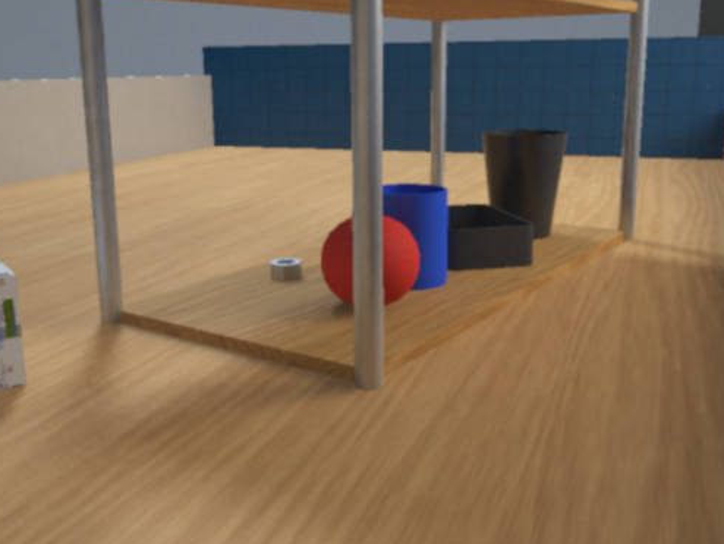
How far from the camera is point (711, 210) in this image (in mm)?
1103

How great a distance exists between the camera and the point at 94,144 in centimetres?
60.1

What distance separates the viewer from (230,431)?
44.8 centimetres

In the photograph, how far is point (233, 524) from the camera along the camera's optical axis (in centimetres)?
35.9

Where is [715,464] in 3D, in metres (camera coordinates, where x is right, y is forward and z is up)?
(0.174, 0.409, -0.094)

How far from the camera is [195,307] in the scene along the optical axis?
64.3 cm

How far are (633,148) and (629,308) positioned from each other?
29.0 centimetres

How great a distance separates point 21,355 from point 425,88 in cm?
145.5

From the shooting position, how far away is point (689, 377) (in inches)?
20.48

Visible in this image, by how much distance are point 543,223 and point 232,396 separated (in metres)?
0.486

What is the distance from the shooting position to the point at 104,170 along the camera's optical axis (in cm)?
60.8

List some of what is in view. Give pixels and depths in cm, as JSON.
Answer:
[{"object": "nut", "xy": [286, 269], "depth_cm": 71.9}, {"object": "tray", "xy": [487, 241], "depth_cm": 74.9}, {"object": "cup", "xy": [525, 173], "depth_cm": 85.4}]

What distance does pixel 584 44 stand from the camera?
67.19 inches

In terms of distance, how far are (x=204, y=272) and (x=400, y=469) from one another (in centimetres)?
43.7

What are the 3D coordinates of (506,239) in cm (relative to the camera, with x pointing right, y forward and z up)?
(13.2, 75.3, 3.0)
